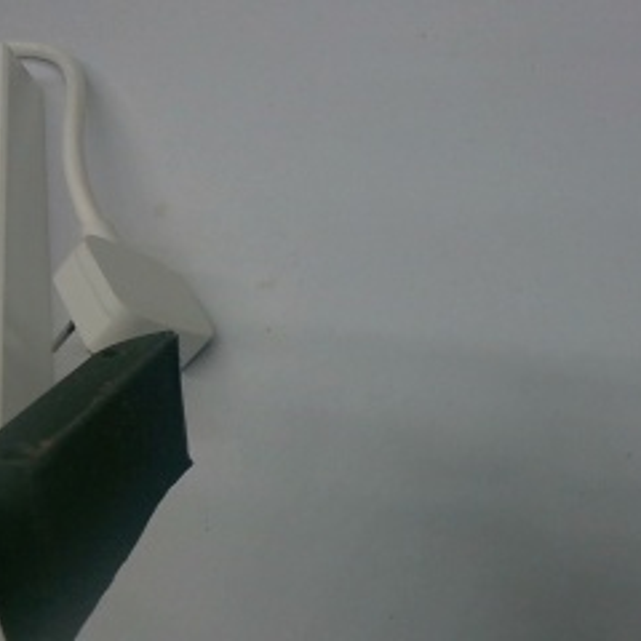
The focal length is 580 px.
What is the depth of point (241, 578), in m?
0.140
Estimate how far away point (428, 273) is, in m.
0.183
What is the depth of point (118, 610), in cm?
13.9
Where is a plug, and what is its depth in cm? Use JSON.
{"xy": [129, 300], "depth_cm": 15.0}
